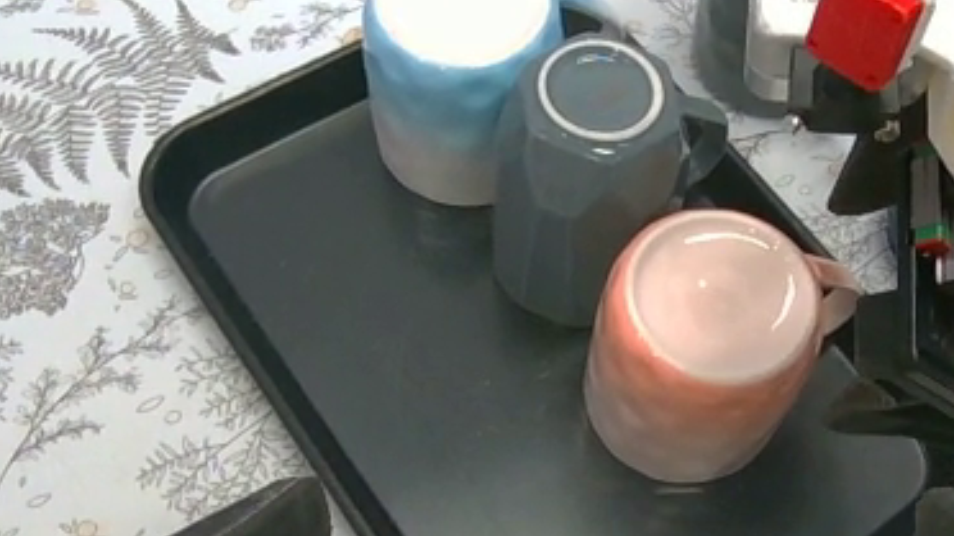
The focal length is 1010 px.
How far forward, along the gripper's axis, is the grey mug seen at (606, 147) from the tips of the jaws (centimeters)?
I'd say 21.6 cm.

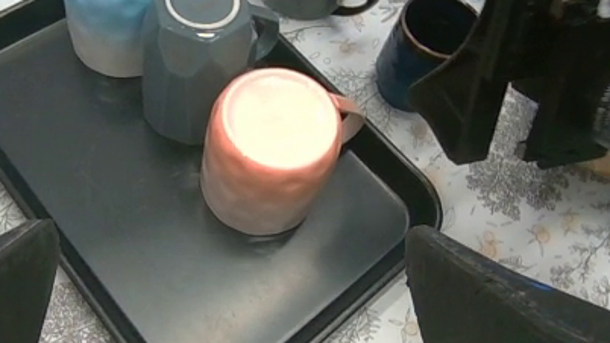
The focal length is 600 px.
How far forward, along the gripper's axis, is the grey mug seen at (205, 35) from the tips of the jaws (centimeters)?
I'd say 20.9 cm.

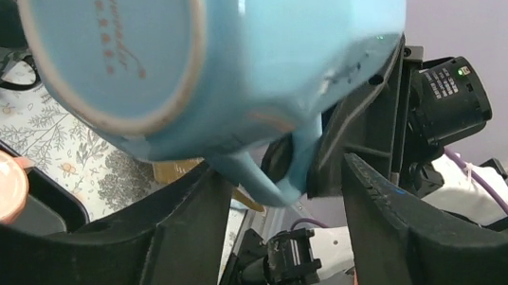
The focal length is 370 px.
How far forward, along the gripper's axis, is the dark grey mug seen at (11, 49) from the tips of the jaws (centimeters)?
I'd say 23.0 cm.

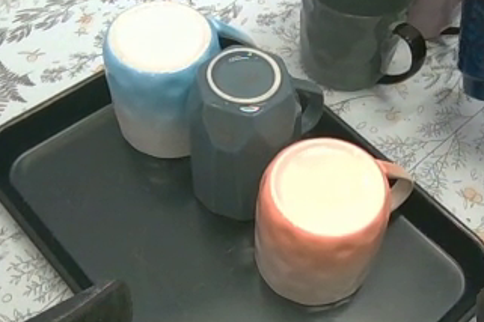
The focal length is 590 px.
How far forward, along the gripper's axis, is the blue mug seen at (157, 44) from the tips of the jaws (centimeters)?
I'd say 27.8 cm.

